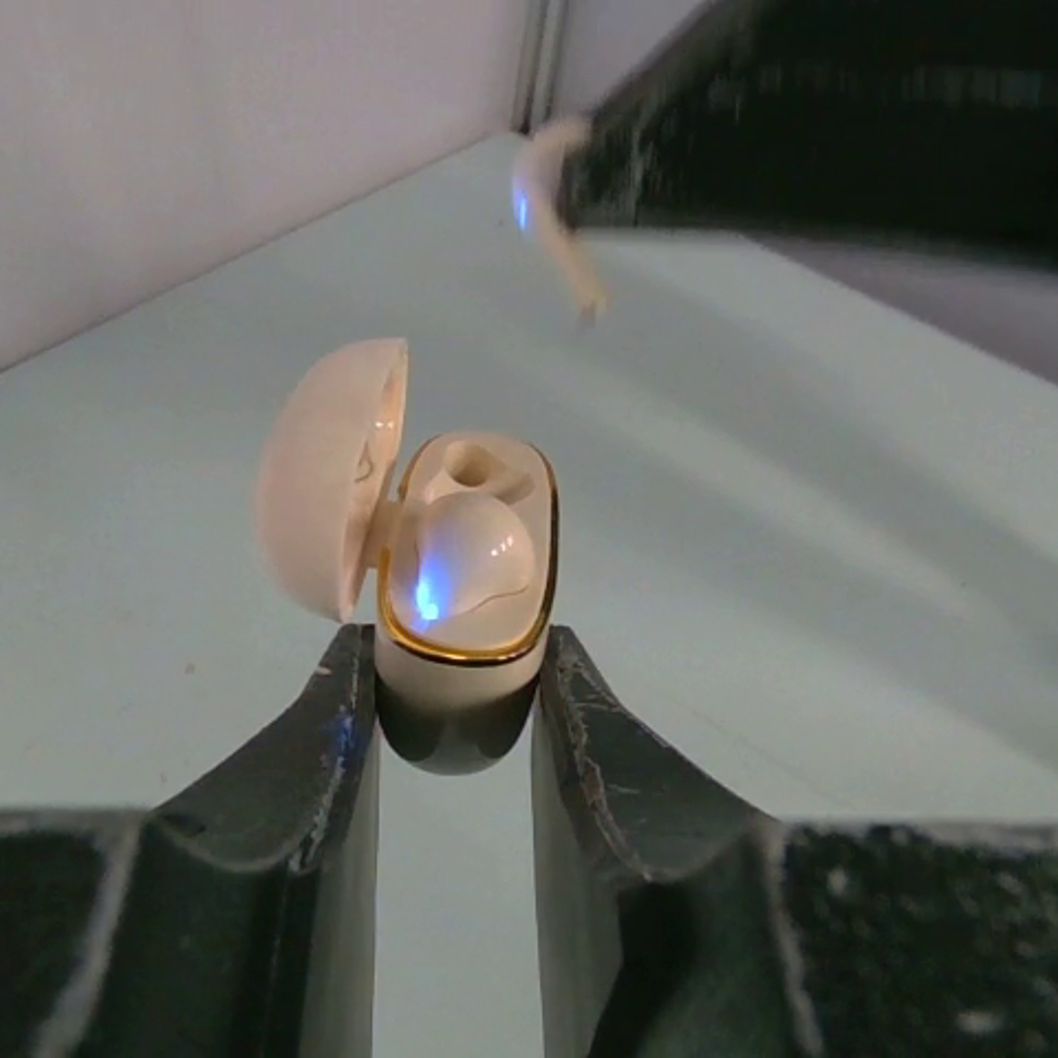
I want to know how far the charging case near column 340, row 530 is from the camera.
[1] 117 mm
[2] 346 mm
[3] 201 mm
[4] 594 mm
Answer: 1
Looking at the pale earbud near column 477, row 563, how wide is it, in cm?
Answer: 1.4 cm
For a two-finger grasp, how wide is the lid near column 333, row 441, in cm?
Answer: 1.6 cm
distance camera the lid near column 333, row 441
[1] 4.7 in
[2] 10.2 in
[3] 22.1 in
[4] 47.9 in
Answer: 1
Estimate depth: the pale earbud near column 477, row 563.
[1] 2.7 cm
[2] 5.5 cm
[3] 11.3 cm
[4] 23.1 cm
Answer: 3
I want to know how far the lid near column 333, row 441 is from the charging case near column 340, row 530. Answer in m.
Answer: 0.012 m
